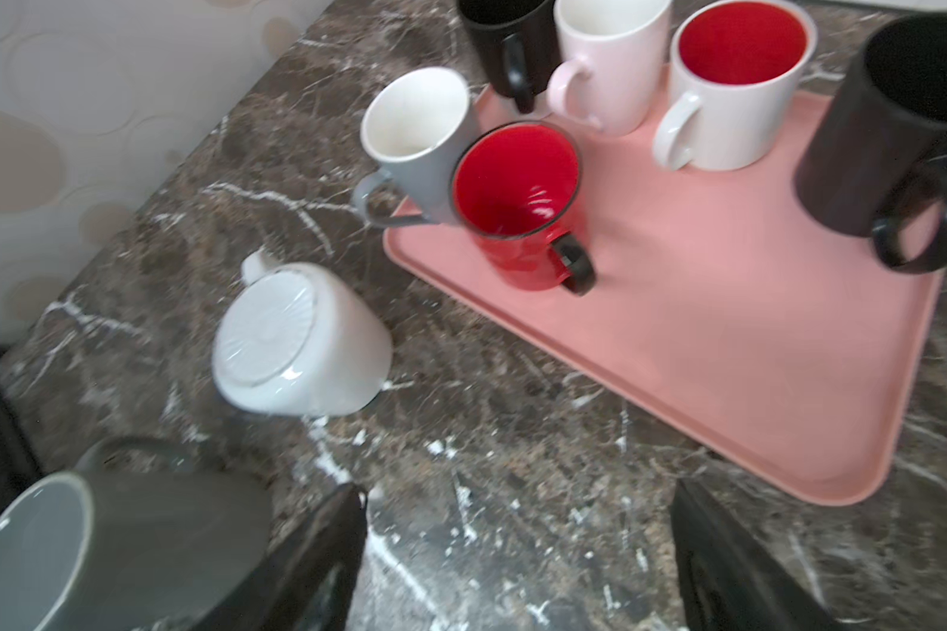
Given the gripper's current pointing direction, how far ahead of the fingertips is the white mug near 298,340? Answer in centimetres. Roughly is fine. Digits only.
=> 14
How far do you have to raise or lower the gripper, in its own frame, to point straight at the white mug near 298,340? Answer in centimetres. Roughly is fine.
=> 5 down
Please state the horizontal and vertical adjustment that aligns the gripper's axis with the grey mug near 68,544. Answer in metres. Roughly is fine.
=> 0.22 left, 0.11 down
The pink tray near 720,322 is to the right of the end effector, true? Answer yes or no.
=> yes
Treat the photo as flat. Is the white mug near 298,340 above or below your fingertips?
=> above
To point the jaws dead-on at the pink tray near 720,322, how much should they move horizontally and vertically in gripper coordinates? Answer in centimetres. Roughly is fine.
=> 14 right, 6 down
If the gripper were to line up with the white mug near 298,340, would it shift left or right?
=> left
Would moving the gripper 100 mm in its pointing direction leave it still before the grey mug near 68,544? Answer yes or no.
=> no
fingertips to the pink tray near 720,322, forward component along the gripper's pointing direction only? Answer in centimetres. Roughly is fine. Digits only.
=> 17
